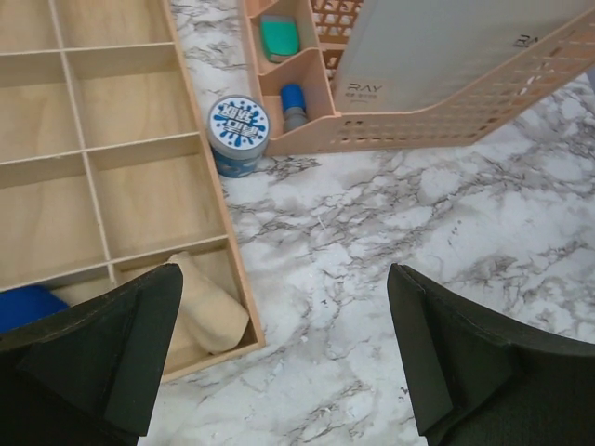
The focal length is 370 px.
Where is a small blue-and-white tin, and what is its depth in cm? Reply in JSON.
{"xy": [238, 124], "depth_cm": 36.4}
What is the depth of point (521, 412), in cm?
6.2
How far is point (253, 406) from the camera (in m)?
0.37
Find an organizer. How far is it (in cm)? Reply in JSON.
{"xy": [110, 188], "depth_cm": 37.9}
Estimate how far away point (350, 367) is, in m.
0.41
